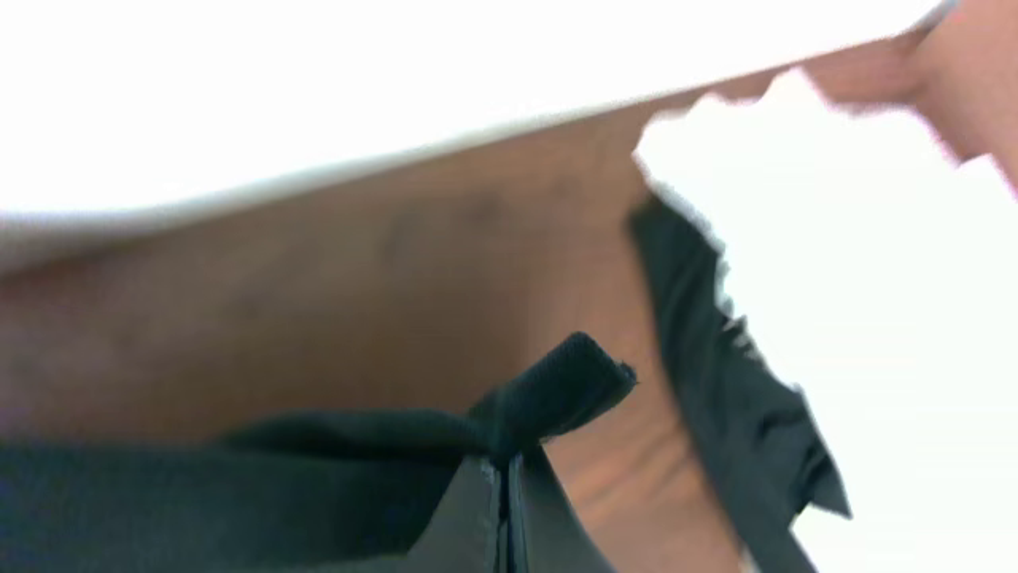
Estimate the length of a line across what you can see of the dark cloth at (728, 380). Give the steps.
Actual span ≈ 26.4 cm
Endpoints: (644, 207), (794, 516)
Span in the image = √((794 − 644)² + (516 − 207)²) = 343 px
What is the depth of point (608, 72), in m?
0.453
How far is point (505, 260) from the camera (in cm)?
46.4
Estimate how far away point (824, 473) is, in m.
0.344
